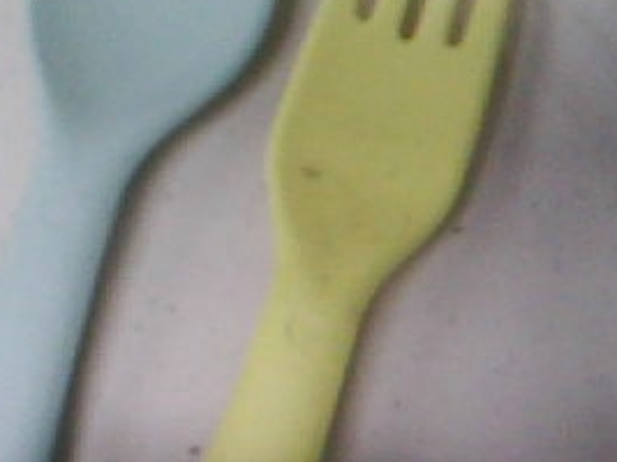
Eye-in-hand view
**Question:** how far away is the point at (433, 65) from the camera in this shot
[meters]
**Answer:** ~0.143 meters

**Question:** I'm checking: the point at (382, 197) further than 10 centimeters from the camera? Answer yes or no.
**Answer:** yes

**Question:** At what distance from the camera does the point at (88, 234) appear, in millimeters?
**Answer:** ~140 millimeters

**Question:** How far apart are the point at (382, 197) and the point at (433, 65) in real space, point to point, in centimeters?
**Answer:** ~1.8 centimeters

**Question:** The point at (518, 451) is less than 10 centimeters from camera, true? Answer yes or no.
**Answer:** no

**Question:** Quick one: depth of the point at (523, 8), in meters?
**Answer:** ~0.152 meters

